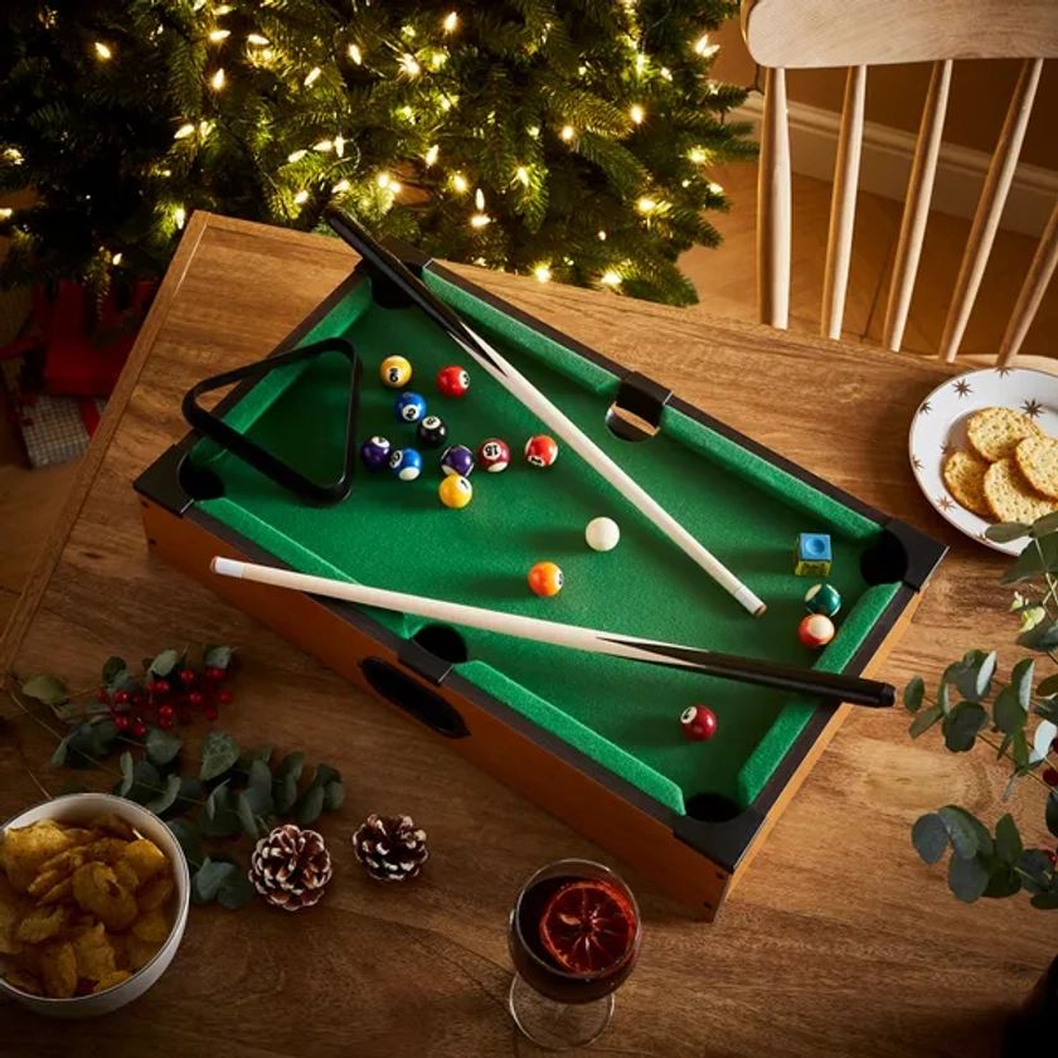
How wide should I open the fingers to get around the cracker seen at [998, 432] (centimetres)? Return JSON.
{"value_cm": 6.4}
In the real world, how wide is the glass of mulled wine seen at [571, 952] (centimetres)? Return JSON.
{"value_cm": 9.7}
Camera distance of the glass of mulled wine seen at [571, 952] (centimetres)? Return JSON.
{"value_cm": 156.8}
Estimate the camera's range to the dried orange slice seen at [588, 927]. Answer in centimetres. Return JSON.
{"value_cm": 158.1}
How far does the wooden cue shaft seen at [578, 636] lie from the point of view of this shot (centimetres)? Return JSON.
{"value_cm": 168.0}
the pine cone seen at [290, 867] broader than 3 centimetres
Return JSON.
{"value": true}
